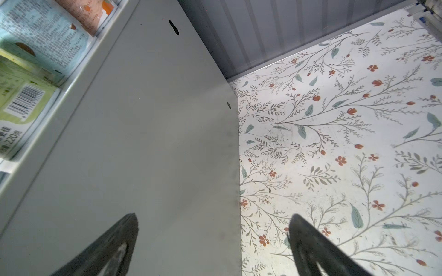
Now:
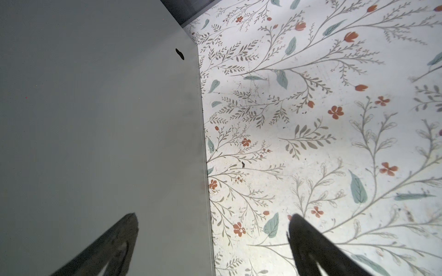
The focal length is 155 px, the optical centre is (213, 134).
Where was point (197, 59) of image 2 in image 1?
[236, 107]
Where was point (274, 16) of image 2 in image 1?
[297, 88]
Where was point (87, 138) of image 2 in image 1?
[192, 154]
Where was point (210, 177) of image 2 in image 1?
[242, 197]
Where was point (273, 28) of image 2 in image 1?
[296, 96]
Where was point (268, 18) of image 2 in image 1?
[293, 89]
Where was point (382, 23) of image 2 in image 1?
[373, 106]
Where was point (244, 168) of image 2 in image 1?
[270, 192]
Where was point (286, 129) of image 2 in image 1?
[304, 168]
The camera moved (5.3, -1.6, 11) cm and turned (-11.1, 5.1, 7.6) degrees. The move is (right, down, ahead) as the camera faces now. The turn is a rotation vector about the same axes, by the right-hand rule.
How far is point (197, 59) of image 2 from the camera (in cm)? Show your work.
Same point in image 1: (236, 107)
Lens distortion: small, but non-square pixels can throw off triangulation
Depth ≈ 35.3 cm
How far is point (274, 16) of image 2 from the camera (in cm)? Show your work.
Same point in image 1: (297, 88)
Lens distortion: small, but non-square pixels can throw off triangulation
Depth ≈ 28.7 cm
